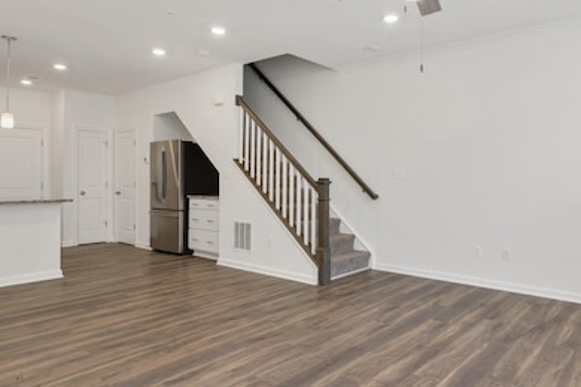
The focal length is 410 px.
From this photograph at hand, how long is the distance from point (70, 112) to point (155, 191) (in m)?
2.29

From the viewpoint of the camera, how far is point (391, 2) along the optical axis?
370 cm

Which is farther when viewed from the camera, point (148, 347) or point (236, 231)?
point (236, 231)

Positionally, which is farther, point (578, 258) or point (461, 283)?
point (461, 283)

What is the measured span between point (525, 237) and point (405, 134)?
1932mm

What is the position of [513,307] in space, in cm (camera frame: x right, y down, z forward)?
(217, 111, 374)

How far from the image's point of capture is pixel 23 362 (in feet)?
10.1

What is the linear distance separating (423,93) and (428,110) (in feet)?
0.78

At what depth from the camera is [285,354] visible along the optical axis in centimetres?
296

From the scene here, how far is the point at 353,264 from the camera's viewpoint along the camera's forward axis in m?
5.37

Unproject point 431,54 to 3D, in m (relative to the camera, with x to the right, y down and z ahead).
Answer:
(1.76, -1.73, 4.90)

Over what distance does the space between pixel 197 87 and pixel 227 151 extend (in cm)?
130

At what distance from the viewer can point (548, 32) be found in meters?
3.92

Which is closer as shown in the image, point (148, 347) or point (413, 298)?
point (148, 347)

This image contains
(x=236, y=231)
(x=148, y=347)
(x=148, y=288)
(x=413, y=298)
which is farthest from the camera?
(x=236, y=231)

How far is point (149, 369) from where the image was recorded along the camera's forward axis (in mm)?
2856

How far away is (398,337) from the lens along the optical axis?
3.17 meters

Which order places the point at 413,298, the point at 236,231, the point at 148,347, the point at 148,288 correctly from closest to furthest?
the point at 148,347
the point at 413,298
the point at 148,288
the point at 236,231

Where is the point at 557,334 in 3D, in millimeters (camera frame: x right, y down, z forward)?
(2160, 1140, 3048)

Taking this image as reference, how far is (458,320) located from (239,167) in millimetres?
3581

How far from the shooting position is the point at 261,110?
719cm

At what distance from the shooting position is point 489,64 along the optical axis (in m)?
4.39

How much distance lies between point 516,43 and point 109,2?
13.4 feet
